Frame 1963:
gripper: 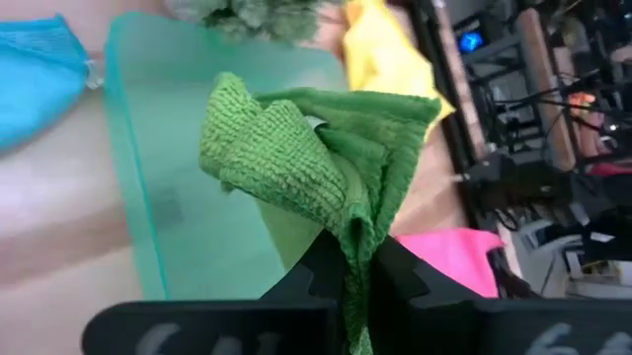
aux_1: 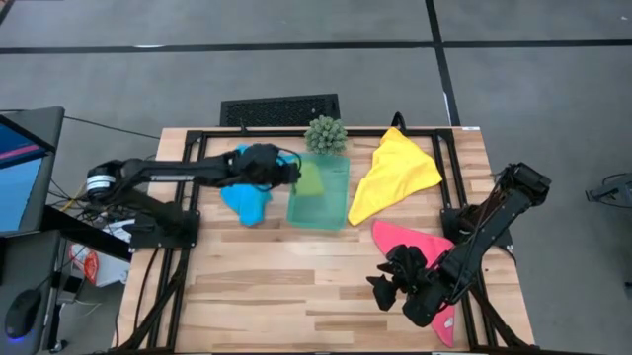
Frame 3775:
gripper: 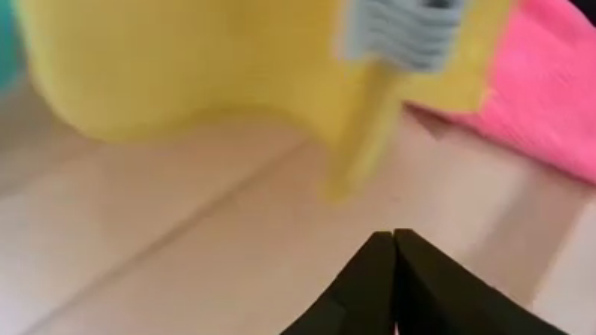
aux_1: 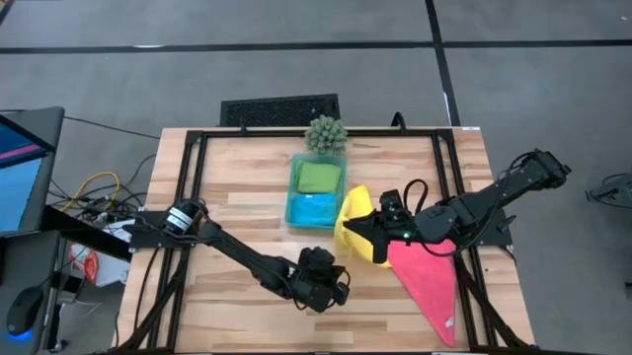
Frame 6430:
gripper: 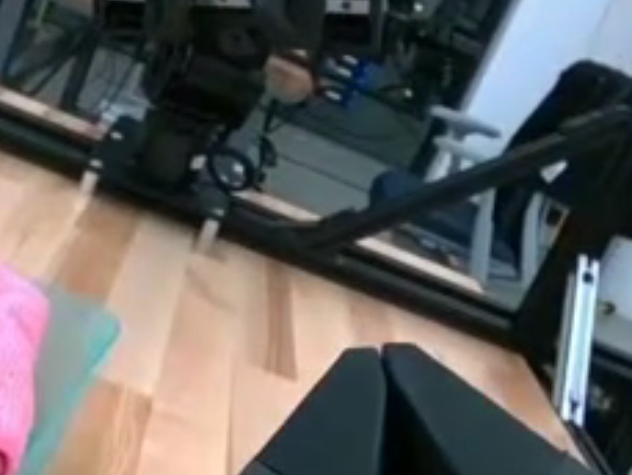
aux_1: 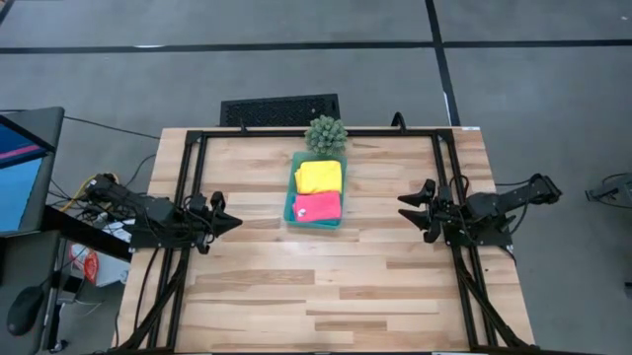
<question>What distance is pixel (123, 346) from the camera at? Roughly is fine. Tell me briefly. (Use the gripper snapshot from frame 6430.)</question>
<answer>Depth: 21 inches.</answer>
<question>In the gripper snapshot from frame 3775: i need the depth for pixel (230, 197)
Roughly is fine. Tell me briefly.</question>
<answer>Roughly 8 inches from the viewpoint.</answer>
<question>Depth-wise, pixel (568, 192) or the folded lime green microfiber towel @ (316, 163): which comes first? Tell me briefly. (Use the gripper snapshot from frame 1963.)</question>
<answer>Should be the folded lime green microfiber towel @ (316, 163).</answer>
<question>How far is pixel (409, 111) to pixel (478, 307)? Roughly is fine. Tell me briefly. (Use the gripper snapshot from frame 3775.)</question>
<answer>8 inches</answer>
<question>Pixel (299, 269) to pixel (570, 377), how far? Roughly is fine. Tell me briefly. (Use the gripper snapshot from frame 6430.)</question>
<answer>It comes to 10 inches.</answer>
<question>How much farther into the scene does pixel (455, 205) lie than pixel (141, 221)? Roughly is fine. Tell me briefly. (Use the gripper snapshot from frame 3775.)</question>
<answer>I'd say 2 inches.</answer>
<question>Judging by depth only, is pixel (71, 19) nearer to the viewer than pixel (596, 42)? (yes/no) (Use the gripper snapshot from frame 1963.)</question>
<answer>yes</answer>
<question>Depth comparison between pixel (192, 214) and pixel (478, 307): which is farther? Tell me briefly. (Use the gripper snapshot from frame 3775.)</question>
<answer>Pixel (192, 214), it's more distant.</answer>
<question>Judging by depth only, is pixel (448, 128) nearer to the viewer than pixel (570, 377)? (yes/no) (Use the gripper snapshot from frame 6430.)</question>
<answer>no</answer>
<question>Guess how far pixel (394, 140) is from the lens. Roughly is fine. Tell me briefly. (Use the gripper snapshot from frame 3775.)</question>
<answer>Approximately 10 inches.</answer>
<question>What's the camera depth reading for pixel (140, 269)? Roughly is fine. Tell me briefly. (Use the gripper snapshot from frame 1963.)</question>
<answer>Roughly 8 inches from the viewpoint.</answer>
